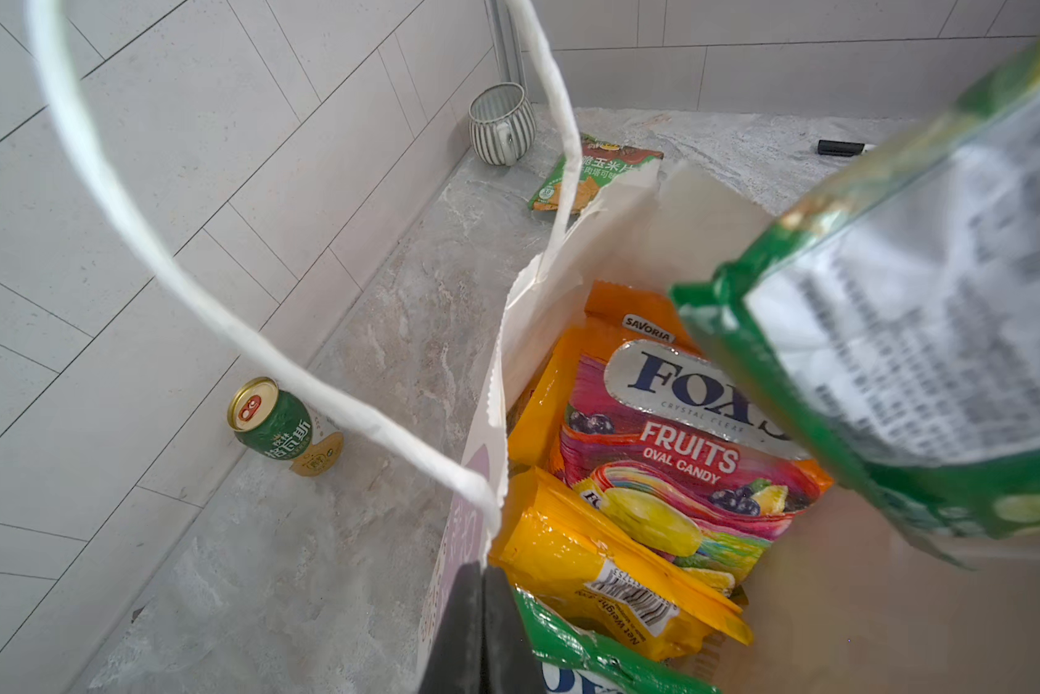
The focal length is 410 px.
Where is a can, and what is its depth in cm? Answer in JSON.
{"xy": [274, 422], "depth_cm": 38.6}
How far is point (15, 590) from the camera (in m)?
0.389
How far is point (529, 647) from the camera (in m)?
0.065
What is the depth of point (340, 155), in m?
0.539
